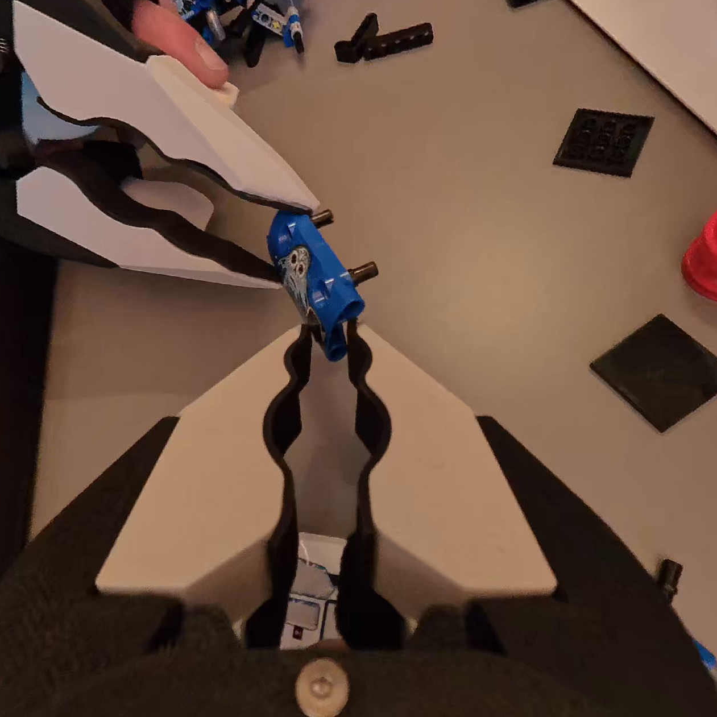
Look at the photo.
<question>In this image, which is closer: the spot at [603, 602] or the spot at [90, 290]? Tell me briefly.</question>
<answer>The spot at [603, 602].</answer>
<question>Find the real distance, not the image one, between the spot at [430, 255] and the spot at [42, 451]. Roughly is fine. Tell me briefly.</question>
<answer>I'd say 21 centimeters.</answer>
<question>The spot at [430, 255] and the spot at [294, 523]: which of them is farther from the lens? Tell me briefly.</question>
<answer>The farther one is the spot at [430, 255].</answer>
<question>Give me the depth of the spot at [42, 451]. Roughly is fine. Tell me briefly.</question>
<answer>I'd estimate 21 centimeters.</answer>
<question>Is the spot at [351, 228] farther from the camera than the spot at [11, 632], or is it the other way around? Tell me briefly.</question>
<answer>The more distant is the spot at [351, 228].</answer>
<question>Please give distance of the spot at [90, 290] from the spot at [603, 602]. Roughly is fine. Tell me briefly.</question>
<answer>Straight line: 27 centimeters.</answer>
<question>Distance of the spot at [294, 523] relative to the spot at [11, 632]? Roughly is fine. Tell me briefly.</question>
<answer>approx 4 centimeters</answer>
